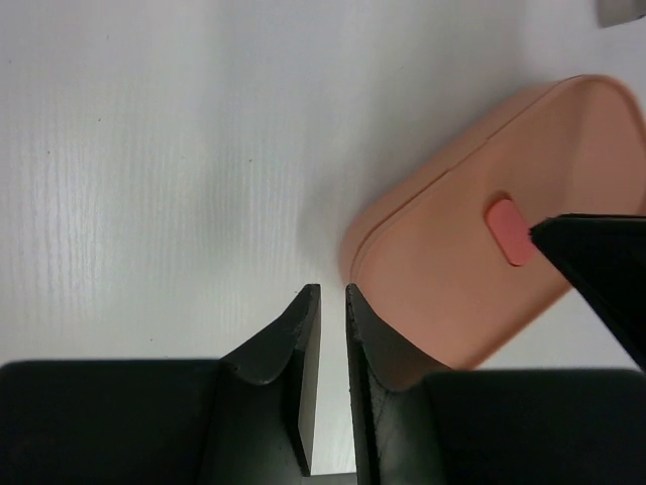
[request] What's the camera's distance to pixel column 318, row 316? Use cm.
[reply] 13.0 centimeters
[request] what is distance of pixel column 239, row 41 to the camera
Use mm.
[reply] 206 millimeters
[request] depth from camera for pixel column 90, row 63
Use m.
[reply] 0.195 meters
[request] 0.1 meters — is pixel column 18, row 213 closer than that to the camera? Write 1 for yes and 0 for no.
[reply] 0
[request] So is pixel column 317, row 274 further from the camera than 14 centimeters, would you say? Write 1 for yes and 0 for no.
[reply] 1
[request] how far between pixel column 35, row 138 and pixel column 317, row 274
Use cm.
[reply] 16.6 centimeters
